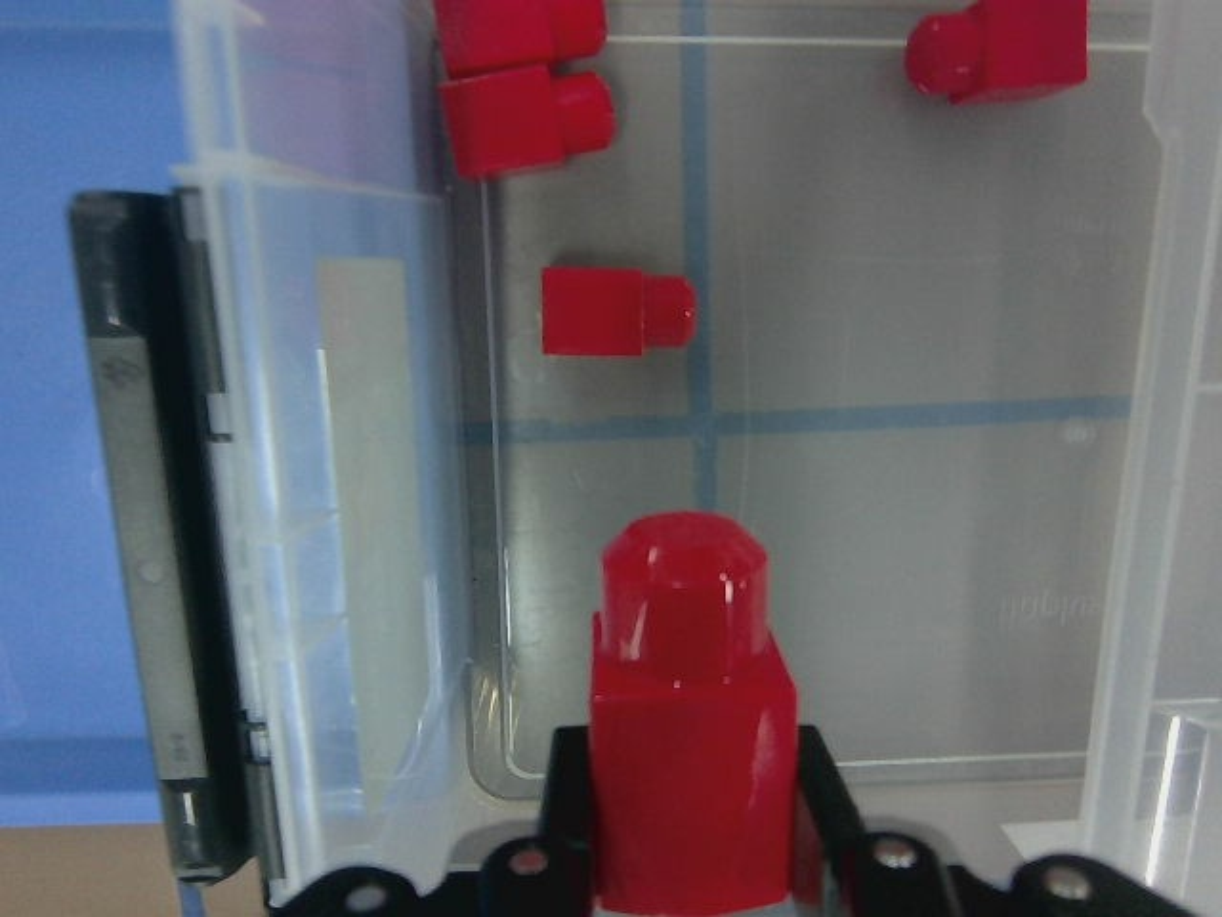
The rounded stub has a depth from the camera of 13 cm.
